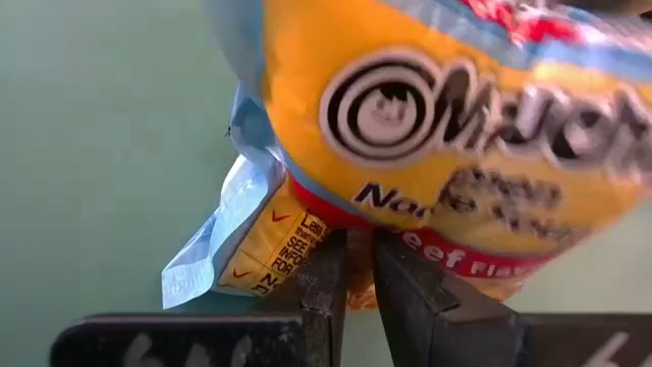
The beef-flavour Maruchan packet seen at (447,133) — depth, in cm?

6.9 centimeters

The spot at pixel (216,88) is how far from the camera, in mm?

95 millimeters

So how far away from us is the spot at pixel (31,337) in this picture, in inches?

2.7 inches

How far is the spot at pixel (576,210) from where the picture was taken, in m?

0.078 meters

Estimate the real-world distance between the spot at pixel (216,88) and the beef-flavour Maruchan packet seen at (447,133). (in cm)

6.5 centimeters

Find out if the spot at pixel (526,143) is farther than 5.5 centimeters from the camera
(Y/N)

Y

